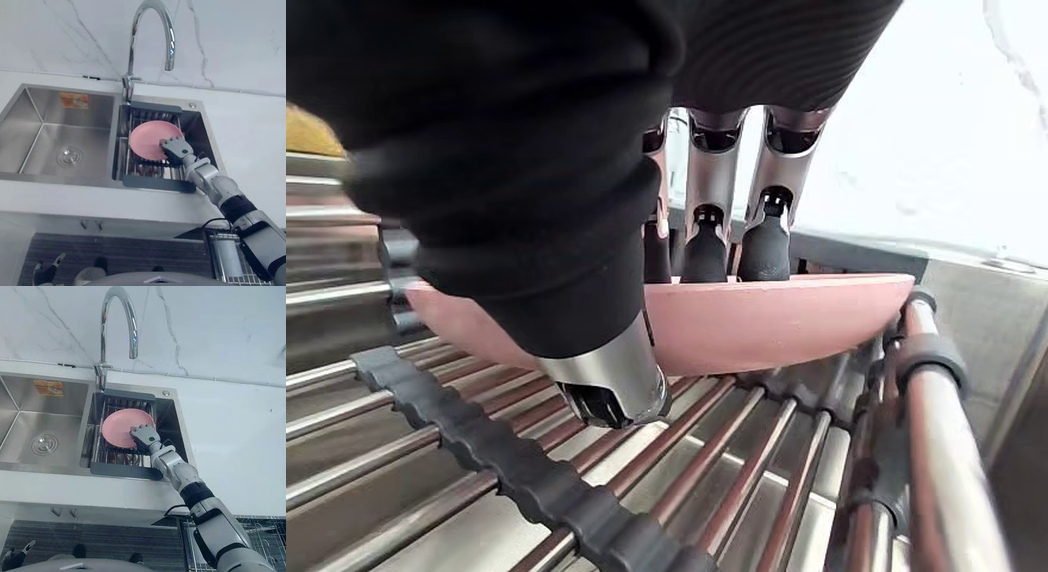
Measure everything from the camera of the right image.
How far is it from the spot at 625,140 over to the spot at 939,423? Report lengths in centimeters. approx 7.2 centimeters
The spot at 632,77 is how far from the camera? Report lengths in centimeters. About 4.9 centimeters.
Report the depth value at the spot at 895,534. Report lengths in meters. 0.079 meters or so.
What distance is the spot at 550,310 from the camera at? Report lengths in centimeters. The depth is 6.1 centimeters.
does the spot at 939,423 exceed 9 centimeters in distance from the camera Nope.
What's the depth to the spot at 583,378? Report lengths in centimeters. Maybe 7.6 centimeters.
